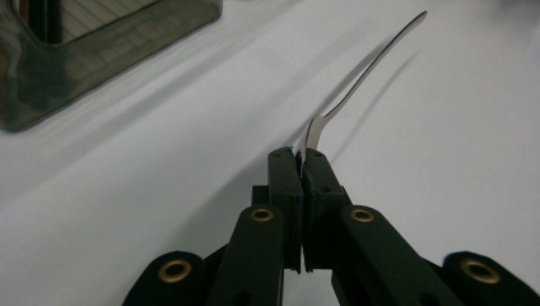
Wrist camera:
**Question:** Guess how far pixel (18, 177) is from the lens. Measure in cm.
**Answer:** 12.8 centimeters

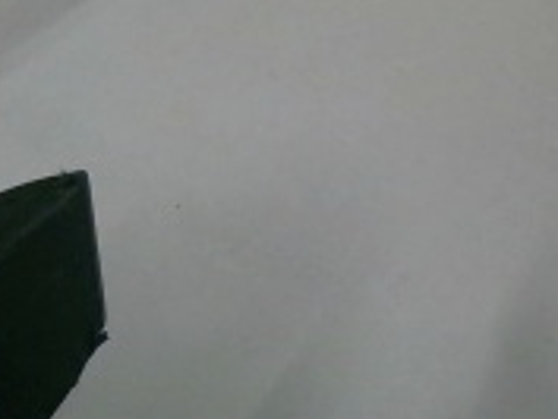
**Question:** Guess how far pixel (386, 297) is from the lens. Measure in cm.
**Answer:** 15.4 centimeters

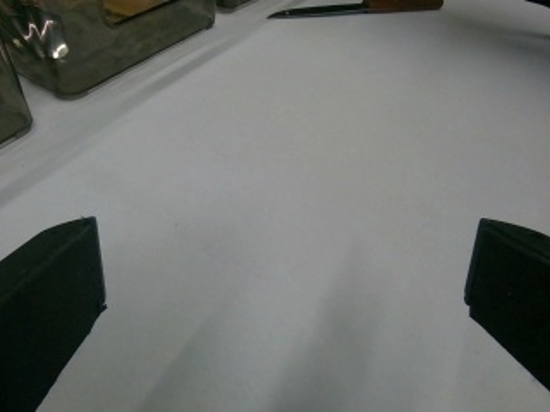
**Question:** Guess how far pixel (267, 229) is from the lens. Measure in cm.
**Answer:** 17.1 centimeters

